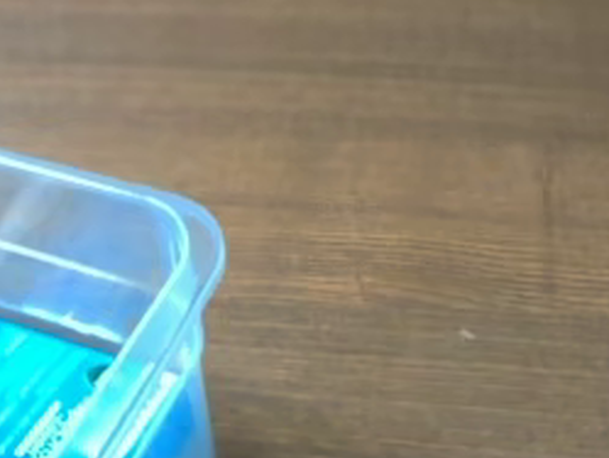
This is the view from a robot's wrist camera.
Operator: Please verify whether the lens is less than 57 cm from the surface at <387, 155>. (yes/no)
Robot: yes
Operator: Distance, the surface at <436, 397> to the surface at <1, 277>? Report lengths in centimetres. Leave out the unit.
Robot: 14.2
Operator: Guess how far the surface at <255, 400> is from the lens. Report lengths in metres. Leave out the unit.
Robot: 0.270
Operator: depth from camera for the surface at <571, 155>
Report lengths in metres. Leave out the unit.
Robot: 0.351
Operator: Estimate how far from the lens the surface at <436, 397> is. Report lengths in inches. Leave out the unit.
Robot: 10.5
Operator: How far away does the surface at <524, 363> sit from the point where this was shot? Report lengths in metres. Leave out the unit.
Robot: 0.273
